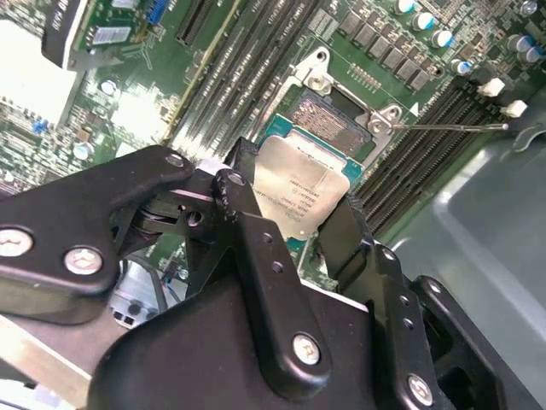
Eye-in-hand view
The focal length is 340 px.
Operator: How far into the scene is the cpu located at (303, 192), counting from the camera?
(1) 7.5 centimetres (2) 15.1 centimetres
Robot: 2
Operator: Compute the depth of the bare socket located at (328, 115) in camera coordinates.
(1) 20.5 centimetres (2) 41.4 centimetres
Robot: 1
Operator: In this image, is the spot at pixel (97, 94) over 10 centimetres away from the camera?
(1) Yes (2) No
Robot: 1
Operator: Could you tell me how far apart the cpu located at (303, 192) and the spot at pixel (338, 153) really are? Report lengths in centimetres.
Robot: 2.3 centimetres.
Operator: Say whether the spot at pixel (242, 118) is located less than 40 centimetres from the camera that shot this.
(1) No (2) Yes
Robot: 2
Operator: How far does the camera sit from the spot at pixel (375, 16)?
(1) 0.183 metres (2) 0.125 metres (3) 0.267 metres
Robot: 1
